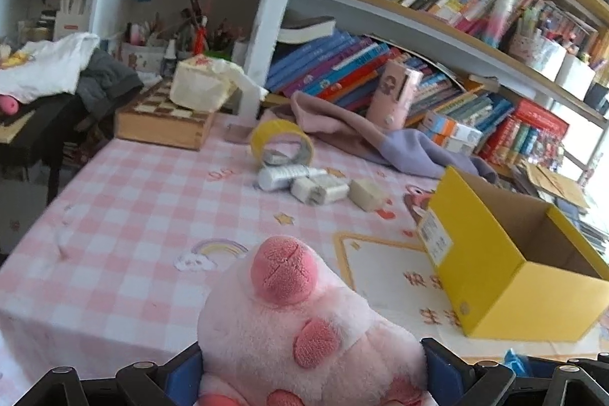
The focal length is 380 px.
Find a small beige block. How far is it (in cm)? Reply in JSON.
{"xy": [367, 194], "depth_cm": 55.1}
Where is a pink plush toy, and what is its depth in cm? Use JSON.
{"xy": [301, 340], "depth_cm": 11.5}
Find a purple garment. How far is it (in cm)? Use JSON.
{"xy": [397, 144], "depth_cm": 70.2}
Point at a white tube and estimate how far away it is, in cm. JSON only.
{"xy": [286, 177], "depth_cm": 51.7}
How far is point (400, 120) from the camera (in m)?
0.772
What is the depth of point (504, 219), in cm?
55.8
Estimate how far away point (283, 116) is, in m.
0.675
